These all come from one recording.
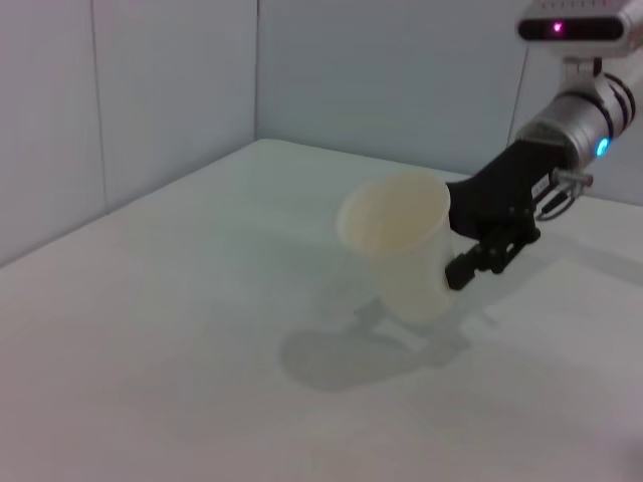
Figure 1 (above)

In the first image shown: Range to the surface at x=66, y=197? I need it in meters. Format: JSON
{"answer_m": 0.595}
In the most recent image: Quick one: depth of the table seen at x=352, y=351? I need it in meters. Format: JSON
{"answer_m": 0.464}
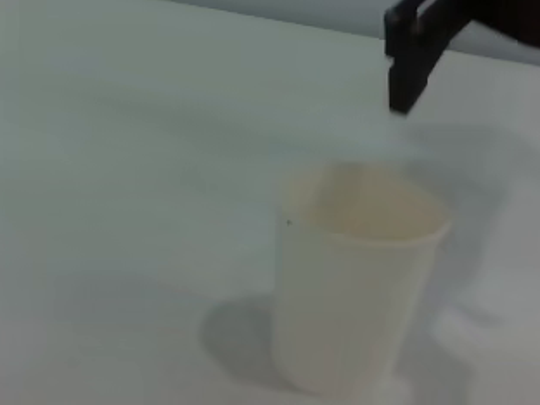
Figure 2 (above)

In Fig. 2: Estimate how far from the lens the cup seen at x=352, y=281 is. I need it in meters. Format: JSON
{"answer_m": 0.410}
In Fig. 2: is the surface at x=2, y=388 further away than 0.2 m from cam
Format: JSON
{"answer": true}
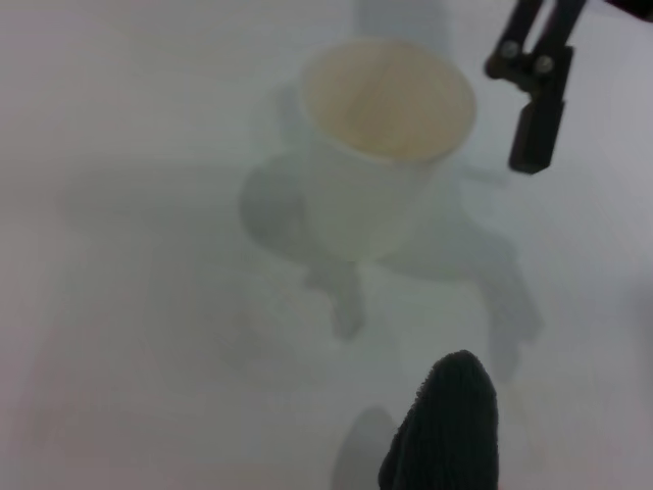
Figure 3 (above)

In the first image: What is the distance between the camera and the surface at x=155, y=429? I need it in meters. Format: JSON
{"answer_m": 0.371}
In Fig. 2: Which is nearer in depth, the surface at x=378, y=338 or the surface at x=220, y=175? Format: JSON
{"answer": "surface at x=378, y=338"}
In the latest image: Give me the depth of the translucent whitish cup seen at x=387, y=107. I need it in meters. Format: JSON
{"answer_m": 0.268}
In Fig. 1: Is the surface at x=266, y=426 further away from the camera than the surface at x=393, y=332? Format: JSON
{"answer": false}
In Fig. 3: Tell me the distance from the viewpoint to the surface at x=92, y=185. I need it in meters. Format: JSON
{"answer_m": 0.303}
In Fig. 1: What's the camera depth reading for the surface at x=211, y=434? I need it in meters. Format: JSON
{"answer_m": 0.371}
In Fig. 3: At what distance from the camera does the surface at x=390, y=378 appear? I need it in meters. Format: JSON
{"answer_m": 0.263}
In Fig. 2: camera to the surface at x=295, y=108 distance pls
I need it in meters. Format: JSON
{"answer_m": 0.738}
